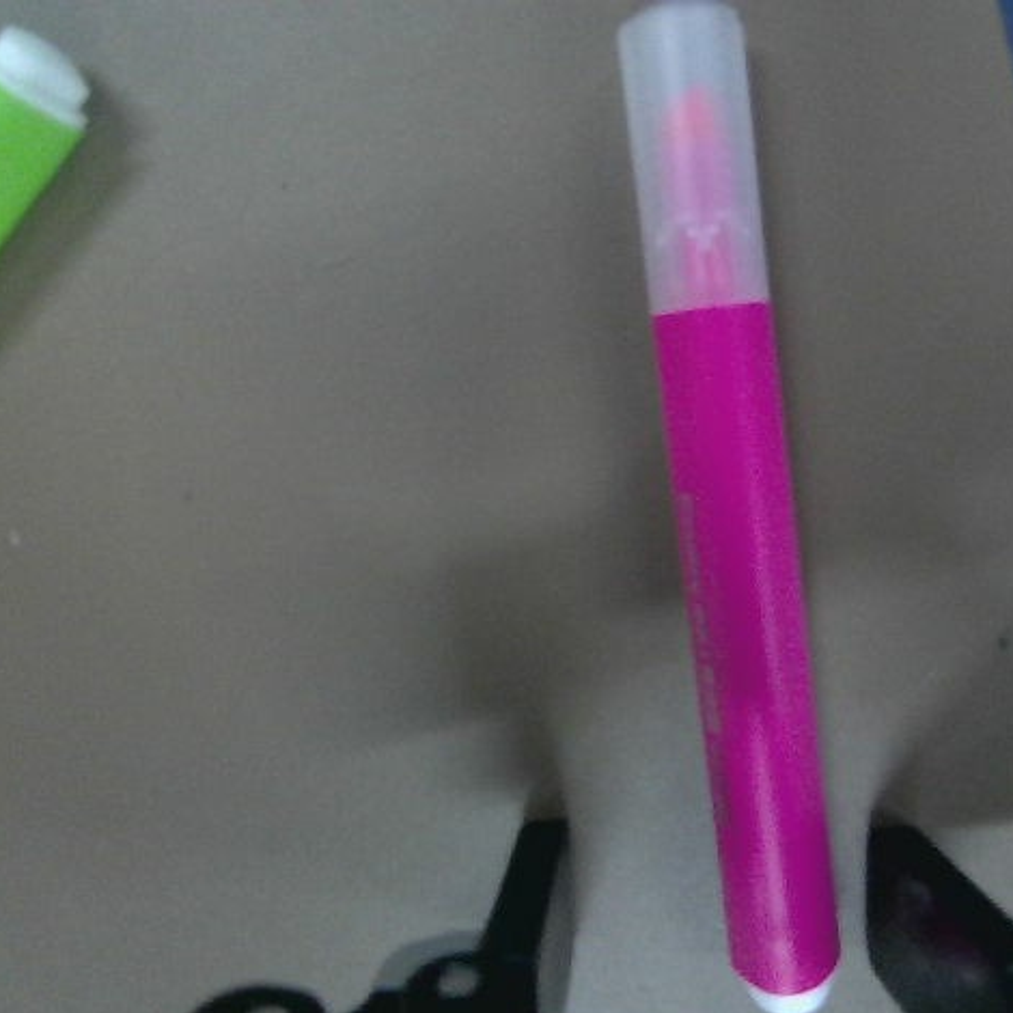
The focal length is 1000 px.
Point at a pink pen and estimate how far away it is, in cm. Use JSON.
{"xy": [684, 44], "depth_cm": 12.2}
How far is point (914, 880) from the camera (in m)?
0.14
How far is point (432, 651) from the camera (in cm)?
14.6
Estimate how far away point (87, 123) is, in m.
0.14
